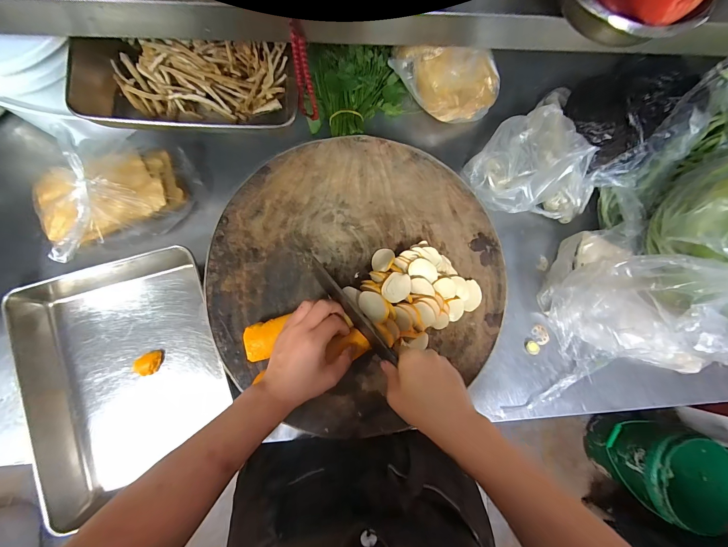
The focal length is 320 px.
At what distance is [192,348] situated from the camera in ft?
1.732

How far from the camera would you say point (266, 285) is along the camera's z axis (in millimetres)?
475

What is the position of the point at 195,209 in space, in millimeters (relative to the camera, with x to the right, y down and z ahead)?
(-303, -116, 569)

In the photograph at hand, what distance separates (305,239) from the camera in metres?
0.488

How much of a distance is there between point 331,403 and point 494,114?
2.056 feet

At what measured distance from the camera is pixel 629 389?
584mm

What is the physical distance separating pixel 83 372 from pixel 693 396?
3.545 feet

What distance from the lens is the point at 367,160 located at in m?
0.522

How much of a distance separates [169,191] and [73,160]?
11.9 centimetres

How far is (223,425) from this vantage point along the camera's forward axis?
1.093ft

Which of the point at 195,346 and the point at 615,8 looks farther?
the point at 195,346

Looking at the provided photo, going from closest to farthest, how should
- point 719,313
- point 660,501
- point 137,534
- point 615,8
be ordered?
point 137,534
point 615,8
point 719,313
point 660,501

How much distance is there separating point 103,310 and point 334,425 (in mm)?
418

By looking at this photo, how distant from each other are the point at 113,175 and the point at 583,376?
0.838 metres

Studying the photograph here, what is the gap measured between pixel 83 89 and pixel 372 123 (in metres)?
0.434

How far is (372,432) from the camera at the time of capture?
1.523ft

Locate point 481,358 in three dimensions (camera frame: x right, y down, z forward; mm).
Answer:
(182, 131, 488)

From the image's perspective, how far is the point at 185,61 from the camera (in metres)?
0.423

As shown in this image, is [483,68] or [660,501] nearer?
[483,68]

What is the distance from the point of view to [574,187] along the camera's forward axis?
553 millimetres

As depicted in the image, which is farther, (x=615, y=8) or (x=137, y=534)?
(x=615, y=8)

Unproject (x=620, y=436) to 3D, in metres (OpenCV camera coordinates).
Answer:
(0.896, 0.570, 1.105)

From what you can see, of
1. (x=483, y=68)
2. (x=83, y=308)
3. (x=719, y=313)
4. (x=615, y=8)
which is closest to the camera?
(x=615, y=8)
